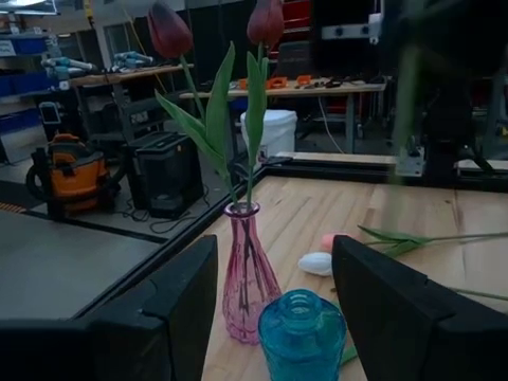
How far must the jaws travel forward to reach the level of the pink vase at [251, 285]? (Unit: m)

Measured along the approach axis, the fingertips are short of the pink vase at [251, 285] by 0.20 m.

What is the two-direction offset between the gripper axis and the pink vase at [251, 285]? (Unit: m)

To line the gripper up with the pink vase at [251, 285] in its own frame, it should move 0.01 m left and 0.15 m down.

